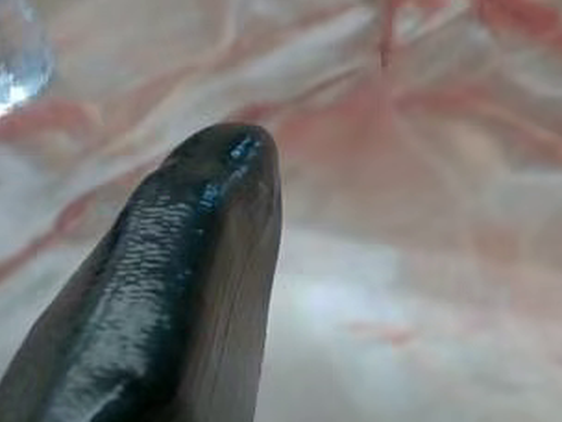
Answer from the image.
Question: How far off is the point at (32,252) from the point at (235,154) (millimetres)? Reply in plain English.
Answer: About 167 millimeters apart.

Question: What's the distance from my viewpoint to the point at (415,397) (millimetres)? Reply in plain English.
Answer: It's roughly 158 millimeters from the lens.

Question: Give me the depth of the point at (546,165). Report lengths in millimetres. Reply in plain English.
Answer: Roughly 205 millimeters.

